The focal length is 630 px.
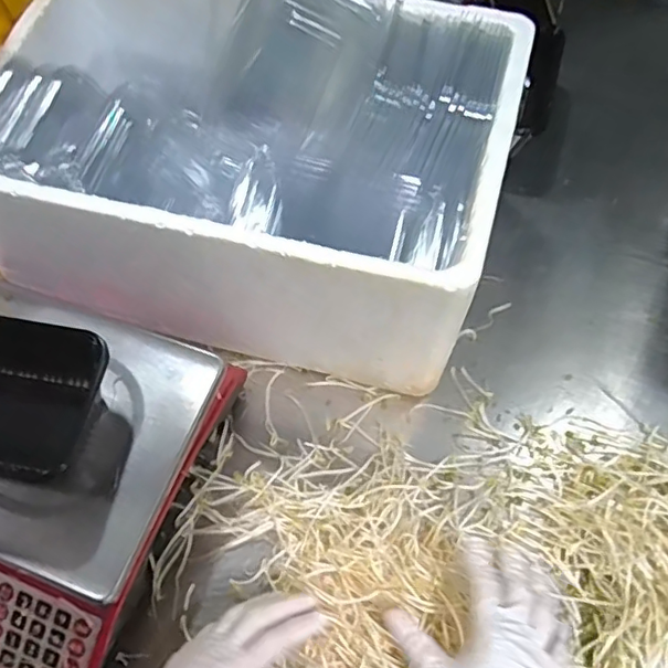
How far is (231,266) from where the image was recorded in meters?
0.508

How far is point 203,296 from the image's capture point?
1.830 feet

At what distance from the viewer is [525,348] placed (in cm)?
67.5

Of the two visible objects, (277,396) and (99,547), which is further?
(277,396)

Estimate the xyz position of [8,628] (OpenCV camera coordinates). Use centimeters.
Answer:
(-26.1, 23.6, 46.4)

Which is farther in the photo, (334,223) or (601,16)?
(601,16)

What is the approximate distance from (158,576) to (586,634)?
1.215ft

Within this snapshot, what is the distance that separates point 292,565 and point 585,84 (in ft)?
2.263

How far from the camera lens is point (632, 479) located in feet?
1.913

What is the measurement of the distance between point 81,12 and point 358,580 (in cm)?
61.7

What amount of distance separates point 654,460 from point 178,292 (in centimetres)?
46.4

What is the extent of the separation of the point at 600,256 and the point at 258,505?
0.468 metres

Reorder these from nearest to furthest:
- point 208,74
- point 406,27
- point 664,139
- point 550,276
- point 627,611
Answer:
point 627,611 → point 406,27 → point 208,74 → point 550,276 → point 664,139

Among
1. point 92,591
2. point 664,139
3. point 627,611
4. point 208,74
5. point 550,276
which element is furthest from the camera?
point 664,139

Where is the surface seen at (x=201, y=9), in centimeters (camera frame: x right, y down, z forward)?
(-13.2, -31.7, 63.0)

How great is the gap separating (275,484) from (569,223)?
449 millimetres

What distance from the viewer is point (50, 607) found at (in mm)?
460

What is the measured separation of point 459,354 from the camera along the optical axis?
655 mm

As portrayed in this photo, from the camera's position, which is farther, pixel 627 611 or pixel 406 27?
pixel 406 27

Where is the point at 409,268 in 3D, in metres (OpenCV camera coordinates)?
(0.055, -0.048, 0.481)

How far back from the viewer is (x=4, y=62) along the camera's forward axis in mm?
566

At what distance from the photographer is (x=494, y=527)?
1.870 ft

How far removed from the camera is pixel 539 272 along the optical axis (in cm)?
72.0
